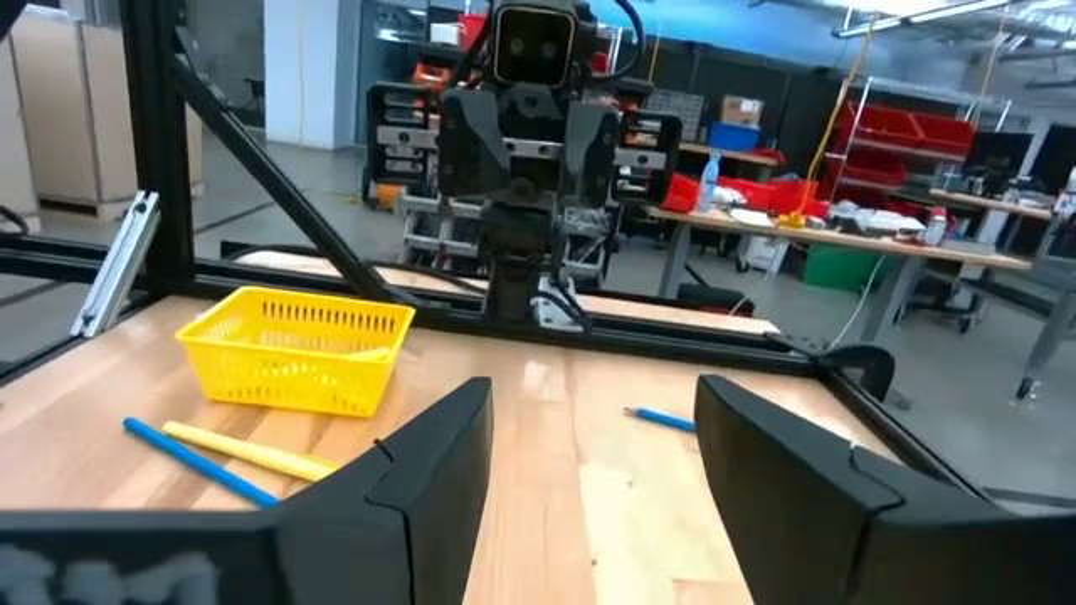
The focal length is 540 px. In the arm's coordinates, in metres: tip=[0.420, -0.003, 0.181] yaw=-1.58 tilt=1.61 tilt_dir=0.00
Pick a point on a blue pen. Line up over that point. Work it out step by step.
Blue pen: at (155, 437)
Spot straight below the gripper: below the image
Error right in the image ≈ -0.241 m
Error up in the image ≈ 0.207 m
Image right, in the arm's axes = (cos(yaw), sin(yaw)) = (cos(-1.58), sin(-1.58)) = (-0.009, -1.000)
Image up, in the arm's axes = (-sin(yaw), cos(yaw)) = (1.000, -0.009)
Move = error right · image right + error up · image up = -0.241 · (-0.009, -1.000) + 0.207 · (1.000, -0.009) = (0.209, 0.239) m
New position = tip + move = (0.420, -0.003) + (0.209, 0.239) = (0.629, 0.236) m
Length of the move = √(0.209² + 0.239²) = 0.317 m
Lined up before the move (within 0.02 m)? 0.317 ≥ 0.02, so no
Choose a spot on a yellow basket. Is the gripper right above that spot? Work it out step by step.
Yellow basket: at (286, 355)
Spot straight below the gripper: below the image
Error right in the image ≈ -0.176 m
Error up in the image ≈ 0.253 m
Image right, in the arm's axes = (cos(yaw), sin(yaw)) = (cos(-1.58), sin(-1.58)) = (-0.009, -1.000)
Image up, in the arm's axes = (-sin(yaw), cos(yaw)) = (1.000, -0.009)
Move = error right · image right + error up · image up = -0.176 · (-0.009, -1.000) + 0.253 · (1.000, -0.009) = (0.255, 0.174) m
New position = tip + move = (0.420, -0.003) + (0.255, 0.174) = (0.675, 0.171) m
Length of the move = √(0.255² + 0.174²) = 0.309 m
Lined up (within 0.02 m)? 0.309 ≥ 0.02, so no
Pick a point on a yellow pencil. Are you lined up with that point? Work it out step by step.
Yellow pencil: at (305, 468)
Spot straight below the gripper: below the image
Error right in the image ≈ -0.139 m
Error up in the image ≈ 0.196 m
Image right, in the arm's axes = (cos(yaw), sin(yaw)) = (cos(-1.58), sin(-1.58)) = (-0.009, -1.000)
Image up, in the arm's axes = (-sin(yaw), cos(yaw)) = (1.000, -0.009)
Move = error right · image right + error up · image up = -0.139 · (-0.009, -1.000) + 0.196 · (1.000, -0.009) = (0.197, 0.137) m
New position = tip + move = (0.420, -0.003) + (0.197, 0.137) = (0.617, 0.134) m
Length of the move = √(0.197² + 0.137²) = 0.240 m
Lined up (within 0.02 m)? 0.240 ≥ 0.02, so no
